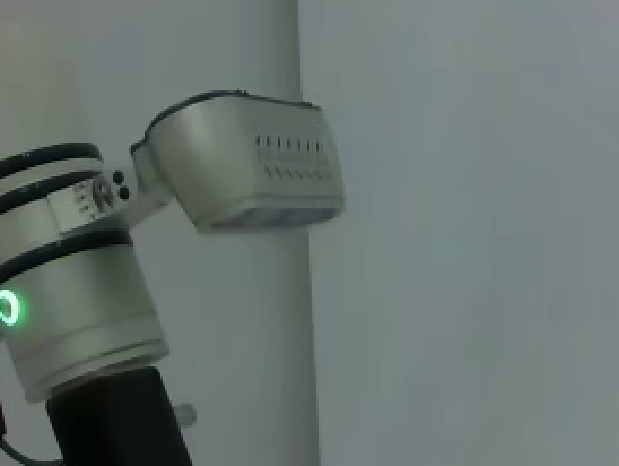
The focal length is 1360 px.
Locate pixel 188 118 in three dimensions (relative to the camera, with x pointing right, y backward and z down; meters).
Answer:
(-0.038, -0.433, -0.036)

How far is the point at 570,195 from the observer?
2.262 feet

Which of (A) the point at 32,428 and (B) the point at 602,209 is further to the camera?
(A) the point at 32,428

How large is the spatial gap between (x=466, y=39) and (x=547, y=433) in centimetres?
21.7

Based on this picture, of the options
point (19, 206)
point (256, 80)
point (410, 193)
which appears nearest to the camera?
point (19, 206)

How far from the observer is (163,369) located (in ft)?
2.992

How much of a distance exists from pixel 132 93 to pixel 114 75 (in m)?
0.017

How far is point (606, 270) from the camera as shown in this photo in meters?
0.669

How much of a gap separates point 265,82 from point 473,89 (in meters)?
0.223

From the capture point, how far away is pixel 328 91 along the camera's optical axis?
35.40 inches

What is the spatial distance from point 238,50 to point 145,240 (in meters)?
0.144

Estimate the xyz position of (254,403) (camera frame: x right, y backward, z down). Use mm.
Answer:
(-38, -941, 118)

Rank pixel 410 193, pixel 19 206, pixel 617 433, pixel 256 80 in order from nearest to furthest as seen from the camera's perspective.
pixel 19 206, pixel 617 433, pixel 410 193, pixel 256 80

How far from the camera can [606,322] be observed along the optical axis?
0.671 meters

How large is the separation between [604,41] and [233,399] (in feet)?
1.278

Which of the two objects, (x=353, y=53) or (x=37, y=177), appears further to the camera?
(x=353, y=53)

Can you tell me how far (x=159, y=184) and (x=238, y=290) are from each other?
1.617 feet

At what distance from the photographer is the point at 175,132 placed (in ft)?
1.423

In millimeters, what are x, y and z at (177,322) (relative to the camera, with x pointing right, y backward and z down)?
(-89, -917, 60)

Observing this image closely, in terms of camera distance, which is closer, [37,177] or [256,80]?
[37,177]

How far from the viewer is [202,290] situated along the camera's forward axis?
3.033 feet

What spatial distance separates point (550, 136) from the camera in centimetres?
70.1

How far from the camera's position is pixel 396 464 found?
852mm
